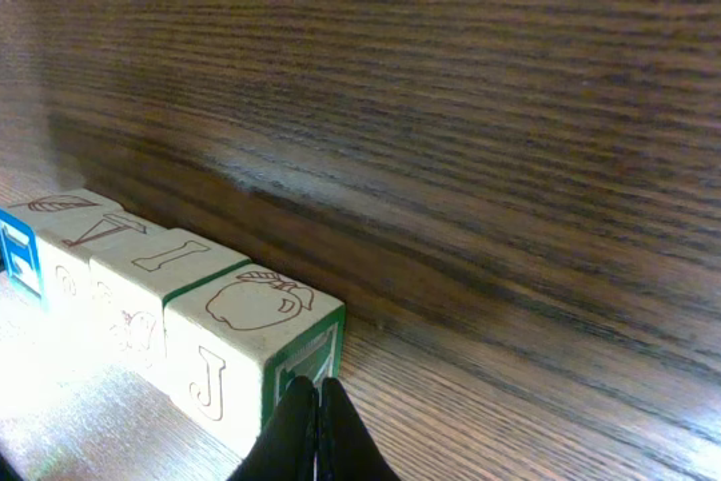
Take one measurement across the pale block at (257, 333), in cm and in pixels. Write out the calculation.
True size ≈ 4.1 cm
Endpoints: (178, 404), (310, 287)
Size in the image = √((310 − 178)² + (404 − 287)²) = 176 px
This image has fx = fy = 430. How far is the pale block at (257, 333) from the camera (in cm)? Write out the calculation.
Depth = focal length × true size ÷ size in the image = 430 × 4.1 ÷ 176 = 10.0 cm
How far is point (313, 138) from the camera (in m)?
0.10
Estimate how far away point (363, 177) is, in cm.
9.4
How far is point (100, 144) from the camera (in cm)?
15.0
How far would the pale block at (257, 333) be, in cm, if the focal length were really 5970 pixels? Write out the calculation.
Depth = focal length × true size ÷ size in the image = 5970 × 4.1 ÷ 176 = 139.1 cm
